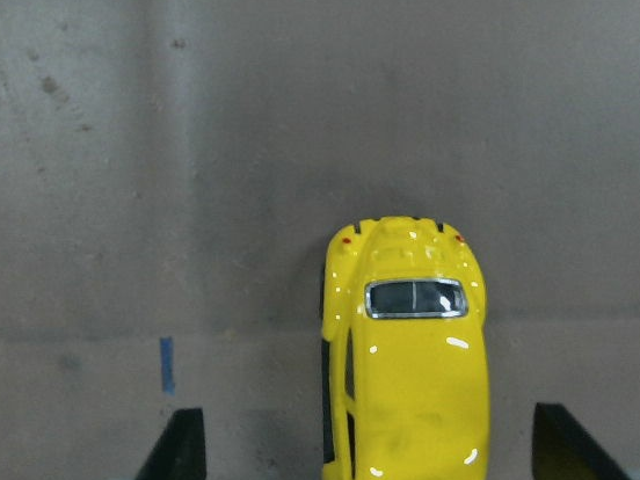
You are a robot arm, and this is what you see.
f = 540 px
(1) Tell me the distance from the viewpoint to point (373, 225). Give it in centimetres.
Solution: about 15.7 centimeters
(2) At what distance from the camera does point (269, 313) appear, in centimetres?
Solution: about 17.2 centimeters
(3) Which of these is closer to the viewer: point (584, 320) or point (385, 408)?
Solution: point (385, 408)
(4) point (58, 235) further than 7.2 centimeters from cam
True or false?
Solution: true
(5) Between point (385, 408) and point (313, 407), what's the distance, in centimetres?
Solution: about 4.4 centimeters
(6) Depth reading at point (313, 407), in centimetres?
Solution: about 17.4 centimeters
